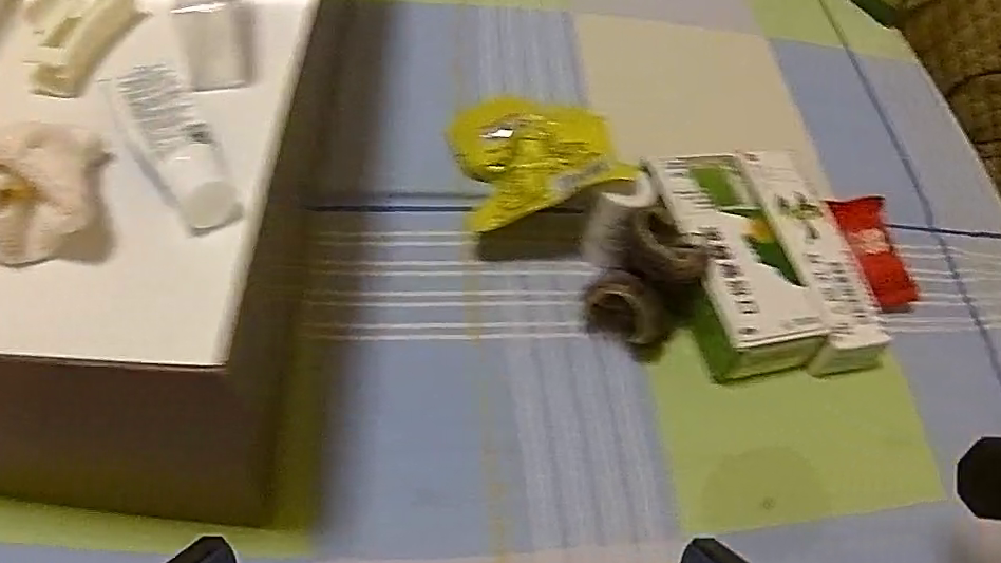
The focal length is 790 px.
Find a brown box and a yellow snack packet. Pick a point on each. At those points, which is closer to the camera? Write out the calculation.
Brown box: at (118, 376), depth ≈ 19.0 cm
Yellow snack packet: at (534, 152), depth ≈ 36.8 cm
Compare the depths: 19.0 < 36.8
Closer: brown box
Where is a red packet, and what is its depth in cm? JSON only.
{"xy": [892, 285], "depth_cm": 37.5}
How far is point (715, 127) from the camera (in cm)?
44.2
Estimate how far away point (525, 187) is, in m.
0.362
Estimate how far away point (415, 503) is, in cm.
30.1
